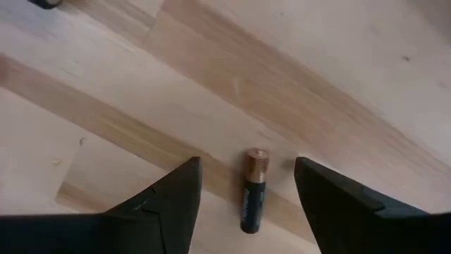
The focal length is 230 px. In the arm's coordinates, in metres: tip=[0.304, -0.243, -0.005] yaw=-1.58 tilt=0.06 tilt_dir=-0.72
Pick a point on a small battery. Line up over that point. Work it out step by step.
Small battery: at (257, 156)
Spot straight below the gripper: (252, 166)
Offset right in the image ≈ 0.002 m
Offset up in the image ≈ 0.005 m
Image right, in the arm's axes = (cos(yaw), sin(yaw)) = (cos(-1.58), sin(-1.58)) = (-0.009, -1.000)
Image up, in the arm's axes = (-sin(yaw), cos(yaw)) = (1.000, -0.009)
Move = offset right × image right + offset up × image up = 0.002 × (-0.009, -1.000) + 0.005 × (1.000, -0.009) = (0.005, -0.002) m
Goal = tip + move = (0.304, -0.243) + (0.005, -0.002) = (0.309, -0.245) m
Length of the move = √(0.005² + (-0.002)²) = 0.005 m
Lined up to begin with (within 0.02 m)? 0.005 < 0.02, so yes
